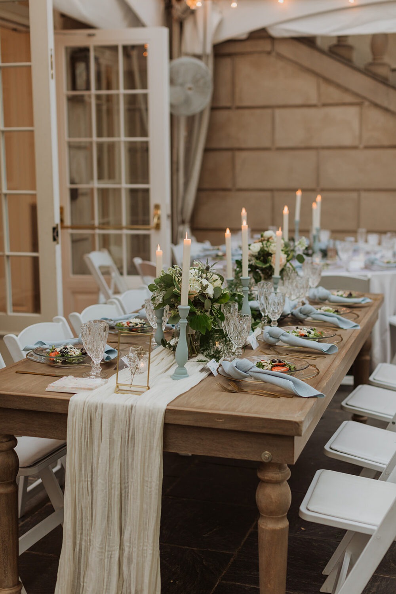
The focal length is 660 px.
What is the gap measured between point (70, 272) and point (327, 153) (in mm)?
3272

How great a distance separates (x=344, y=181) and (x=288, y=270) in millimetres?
4304

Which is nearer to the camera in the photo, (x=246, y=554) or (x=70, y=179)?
(x=246, y=554)

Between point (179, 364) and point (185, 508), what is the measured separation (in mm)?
1131

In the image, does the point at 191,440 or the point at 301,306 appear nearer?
the point at 191,440

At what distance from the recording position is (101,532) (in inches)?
77.9

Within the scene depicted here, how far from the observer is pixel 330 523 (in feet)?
6.31

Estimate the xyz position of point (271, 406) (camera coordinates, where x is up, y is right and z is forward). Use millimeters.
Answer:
(-310, 208, 1872)

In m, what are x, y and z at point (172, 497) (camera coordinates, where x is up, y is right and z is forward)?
(-0.95, -0.12, 3.14)

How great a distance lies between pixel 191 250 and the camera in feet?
19.4

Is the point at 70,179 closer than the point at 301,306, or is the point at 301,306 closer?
the point at 301,306

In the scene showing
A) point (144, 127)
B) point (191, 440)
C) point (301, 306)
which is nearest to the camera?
point (191, 440)

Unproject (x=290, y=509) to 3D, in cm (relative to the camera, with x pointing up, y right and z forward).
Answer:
(-96, 42, 299)

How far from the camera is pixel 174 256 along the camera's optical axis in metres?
5.96

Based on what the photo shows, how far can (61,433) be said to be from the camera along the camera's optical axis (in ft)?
6.69

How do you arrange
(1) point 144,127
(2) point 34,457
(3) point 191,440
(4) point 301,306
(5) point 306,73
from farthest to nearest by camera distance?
(5) point 306,73
(1) point 144,127
(4) point 301,306
(2) point 34,457
(3) point 191,440

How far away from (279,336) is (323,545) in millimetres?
895

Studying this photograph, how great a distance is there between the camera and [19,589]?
214cm

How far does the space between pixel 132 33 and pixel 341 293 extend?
10.7ft

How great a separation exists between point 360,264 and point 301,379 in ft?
9.87

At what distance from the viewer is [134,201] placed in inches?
233

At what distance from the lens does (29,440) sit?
2525 millimetres

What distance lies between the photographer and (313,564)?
2564mm
